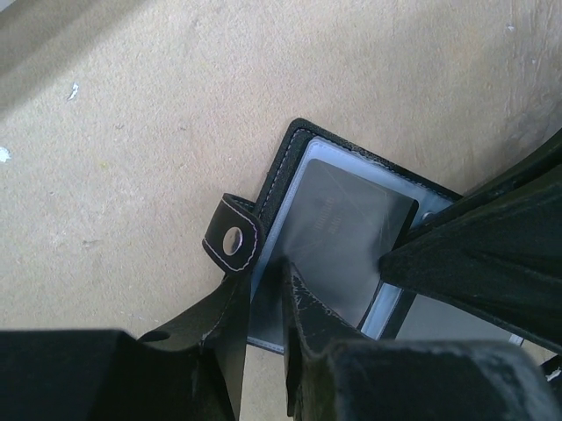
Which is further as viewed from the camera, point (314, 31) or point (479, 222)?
point (314, 31)

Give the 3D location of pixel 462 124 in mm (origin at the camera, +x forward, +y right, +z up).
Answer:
(160, 83, 42)

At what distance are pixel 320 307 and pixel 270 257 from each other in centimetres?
6.0

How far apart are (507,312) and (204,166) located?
130 millimetres

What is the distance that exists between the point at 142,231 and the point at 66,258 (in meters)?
0.03

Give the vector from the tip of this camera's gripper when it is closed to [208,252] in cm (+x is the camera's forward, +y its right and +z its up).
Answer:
(-0.6, -2.4, 0.9)

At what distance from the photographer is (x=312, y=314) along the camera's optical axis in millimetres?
87

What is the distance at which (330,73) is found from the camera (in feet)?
0.48

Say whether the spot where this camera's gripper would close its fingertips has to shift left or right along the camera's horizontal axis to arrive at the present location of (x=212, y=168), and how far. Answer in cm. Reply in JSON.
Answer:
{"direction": "left", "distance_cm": 2.3}

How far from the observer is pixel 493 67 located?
0.516 ft

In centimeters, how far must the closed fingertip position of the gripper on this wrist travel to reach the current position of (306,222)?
2.7

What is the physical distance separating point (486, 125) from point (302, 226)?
10.2 centimetres

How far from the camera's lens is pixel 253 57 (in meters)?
0.14

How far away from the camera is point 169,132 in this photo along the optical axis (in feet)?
0.46

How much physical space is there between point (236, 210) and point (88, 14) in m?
0.09

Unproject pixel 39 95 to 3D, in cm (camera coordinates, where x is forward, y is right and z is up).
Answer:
(12.9, -9.4, 4.5)

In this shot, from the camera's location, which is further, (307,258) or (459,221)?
(307,258)

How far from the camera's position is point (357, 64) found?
14.7 cm

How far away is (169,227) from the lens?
146 millimetres

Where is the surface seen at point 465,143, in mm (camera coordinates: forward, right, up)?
(162, 86, 34)

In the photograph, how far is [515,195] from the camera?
0.12 meters

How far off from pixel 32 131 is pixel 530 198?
0.593 feet

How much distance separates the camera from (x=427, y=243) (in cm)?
13.3

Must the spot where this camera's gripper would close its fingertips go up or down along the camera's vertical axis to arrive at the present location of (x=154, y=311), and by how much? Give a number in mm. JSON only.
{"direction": "down", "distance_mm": 19}
